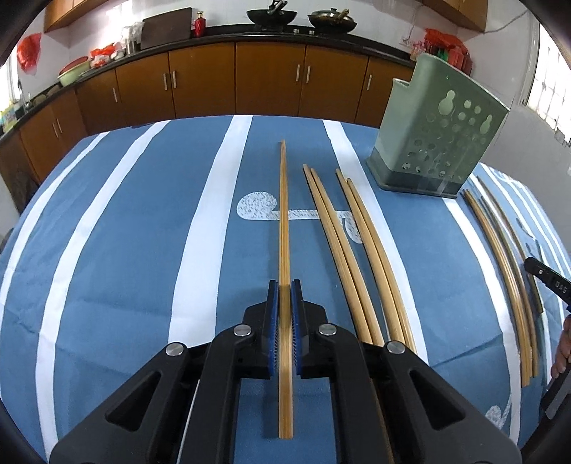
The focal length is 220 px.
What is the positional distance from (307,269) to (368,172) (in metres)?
0.144

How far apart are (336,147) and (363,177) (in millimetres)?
59

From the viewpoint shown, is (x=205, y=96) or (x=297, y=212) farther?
(x=205, y=96)

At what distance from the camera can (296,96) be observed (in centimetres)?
112.0

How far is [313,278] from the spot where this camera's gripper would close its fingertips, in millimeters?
21

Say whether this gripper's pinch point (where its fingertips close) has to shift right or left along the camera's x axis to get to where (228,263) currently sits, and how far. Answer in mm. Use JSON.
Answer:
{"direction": "left", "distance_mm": 37}

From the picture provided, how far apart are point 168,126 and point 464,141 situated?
374 millimetres

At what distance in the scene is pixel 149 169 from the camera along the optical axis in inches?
7.82

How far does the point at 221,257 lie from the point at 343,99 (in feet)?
4.465

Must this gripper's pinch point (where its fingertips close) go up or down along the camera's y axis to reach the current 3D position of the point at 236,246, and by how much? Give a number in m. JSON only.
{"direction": "up", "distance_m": 0.025}

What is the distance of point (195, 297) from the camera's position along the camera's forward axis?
0.122 meters

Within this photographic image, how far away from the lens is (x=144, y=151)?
221 millimetres

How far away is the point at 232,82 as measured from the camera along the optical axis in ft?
3.298

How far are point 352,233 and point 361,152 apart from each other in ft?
0.453

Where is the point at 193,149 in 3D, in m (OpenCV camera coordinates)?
(-0.105, -0.095, 0.226)

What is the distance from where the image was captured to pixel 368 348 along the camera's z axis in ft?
0.235

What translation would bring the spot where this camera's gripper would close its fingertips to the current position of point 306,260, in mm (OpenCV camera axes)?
(14, -15, 17)

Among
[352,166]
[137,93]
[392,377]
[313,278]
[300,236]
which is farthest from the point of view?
[137,93]

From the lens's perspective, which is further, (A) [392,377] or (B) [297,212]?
(B) [297,212]

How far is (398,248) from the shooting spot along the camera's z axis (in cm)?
16.0

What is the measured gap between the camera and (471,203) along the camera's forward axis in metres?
0.215

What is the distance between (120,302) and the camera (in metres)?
0.111

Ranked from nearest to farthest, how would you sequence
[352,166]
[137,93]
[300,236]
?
[300,236] → [352,166] → [137,93]

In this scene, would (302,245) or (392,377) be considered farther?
(302,245)

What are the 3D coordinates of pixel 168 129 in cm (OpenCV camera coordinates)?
(-16.4, -14.4, 25.7)

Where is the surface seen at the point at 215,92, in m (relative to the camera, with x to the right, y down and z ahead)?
(-0.399, -0.796, 1.040)

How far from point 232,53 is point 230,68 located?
93mm
